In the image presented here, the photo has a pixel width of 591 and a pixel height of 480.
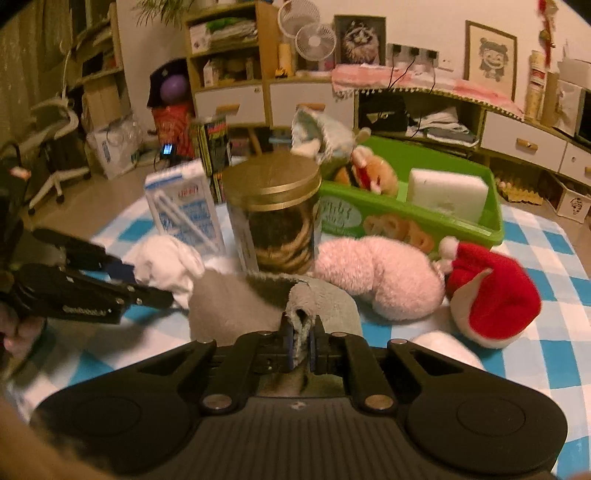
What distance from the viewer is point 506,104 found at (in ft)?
2.441

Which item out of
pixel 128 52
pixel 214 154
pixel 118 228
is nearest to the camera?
pixel 214 154

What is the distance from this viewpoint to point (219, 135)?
328 mm

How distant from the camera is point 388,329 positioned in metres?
0.212

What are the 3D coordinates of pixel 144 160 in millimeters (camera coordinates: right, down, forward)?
(-955, -599, 1454)

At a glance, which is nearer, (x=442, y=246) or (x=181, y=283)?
(x=442, y=246)

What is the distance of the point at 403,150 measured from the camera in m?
0.380

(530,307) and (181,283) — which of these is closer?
(530,307)

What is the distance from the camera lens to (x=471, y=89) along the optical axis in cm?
79.6

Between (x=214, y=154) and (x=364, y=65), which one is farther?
(x=364, y=65)

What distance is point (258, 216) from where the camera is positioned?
0.653ft

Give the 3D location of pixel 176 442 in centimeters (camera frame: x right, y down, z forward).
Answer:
(-2.2, 3.3, 3.8)

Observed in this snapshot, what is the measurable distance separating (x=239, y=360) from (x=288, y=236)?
0.494 feet

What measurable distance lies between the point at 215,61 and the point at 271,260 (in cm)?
125.0

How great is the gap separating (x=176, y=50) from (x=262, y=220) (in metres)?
1.642

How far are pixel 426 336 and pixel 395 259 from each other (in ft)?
0.199

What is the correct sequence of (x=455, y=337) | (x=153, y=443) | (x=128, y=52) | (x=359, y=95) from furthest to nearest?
(x=128, y=52), (x=359, y=95), (x=455, y=337), (x=153, y=443)

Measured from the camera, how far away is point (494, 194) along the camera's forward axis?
0.260 meters

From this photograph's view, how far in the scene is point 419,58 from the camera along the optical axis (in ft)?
3.021

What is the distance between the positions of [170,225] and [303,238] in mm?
134

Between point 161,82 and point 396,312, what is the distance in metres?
1.472

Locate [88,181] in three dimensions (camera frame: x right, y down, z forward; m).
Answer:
(-1.445, -0.525, 1.452)

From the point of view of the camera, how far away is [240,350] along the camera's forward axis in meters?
0.082
